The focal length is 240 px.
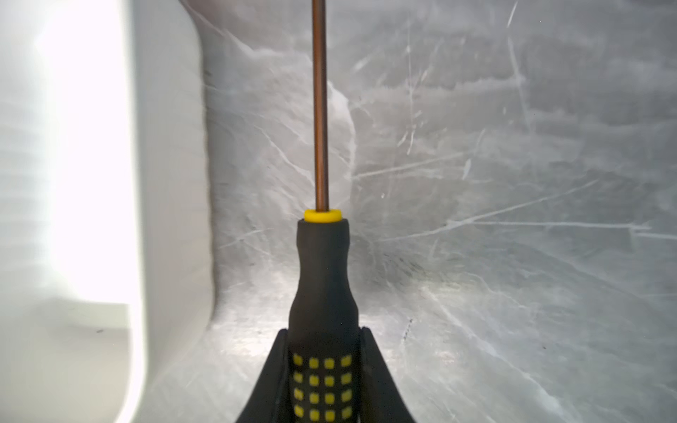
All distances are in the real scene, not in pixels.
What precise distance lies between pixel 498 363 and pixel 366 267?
0.09m

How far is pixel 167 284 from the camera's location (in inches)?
4.30

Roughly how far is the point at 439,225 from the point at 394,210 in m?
0.03

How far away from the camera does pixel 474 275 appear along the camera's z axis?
13.6 cm

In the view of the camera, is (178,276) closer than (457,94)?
Yes

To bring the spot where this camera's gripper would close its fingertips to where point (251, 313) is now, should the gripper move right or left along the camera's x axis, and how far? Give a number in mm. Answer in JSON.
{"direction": "left", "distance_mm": 52}

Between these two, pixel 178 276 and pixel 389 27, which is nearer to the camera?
pixel 178 276

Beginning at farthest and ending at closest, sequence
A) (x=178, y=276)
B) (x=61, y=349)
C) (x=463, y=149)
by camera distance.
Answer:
(x=61, y=349) → (x=463, y=149) → (x=178, y=276)

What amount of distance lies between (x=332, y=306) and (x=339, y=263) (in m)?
0.01

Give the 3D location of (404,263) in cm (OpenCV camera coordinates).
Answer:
(4.3, 3.2, 14.2)

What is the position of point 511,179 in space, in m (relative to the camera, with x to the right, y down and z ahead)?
(0.101, -0.014, 0.134)

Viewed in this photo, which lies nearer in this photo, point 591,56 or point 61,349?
point 591,56

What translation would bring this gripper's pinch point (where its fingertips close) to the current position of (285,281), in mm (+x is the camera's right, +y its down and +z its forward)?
(-29, -6, 57)

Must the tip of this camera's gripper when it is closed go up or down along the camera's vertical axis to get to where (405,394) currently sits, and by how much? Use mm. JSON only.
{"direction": "down", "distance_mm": 56}

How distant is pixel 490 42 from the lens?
13.6cm

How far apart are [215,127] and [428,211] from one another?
144 millimetres

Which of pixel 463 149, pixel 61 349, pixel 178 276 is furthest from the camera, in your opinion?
pixel 61 349

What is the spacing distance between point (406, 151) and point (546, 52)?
0.299 ft

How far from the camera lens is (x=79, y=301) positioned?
17.4cm

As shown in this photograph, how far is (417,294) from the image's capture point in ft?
0.46

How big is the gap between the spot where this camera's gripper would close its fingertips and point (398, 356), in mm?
72

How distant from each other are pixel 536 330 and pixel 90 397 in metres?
0.25

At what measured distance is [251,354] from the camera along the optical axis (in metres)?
0.15

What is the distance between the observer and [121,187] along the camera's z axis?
171mm

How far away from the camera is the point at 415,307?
5.55 inches

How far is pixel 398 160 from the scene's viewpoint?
0.467ft

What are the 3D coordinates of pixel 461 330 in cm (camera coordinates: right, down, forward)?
(7.5, 6.7, 13.7)
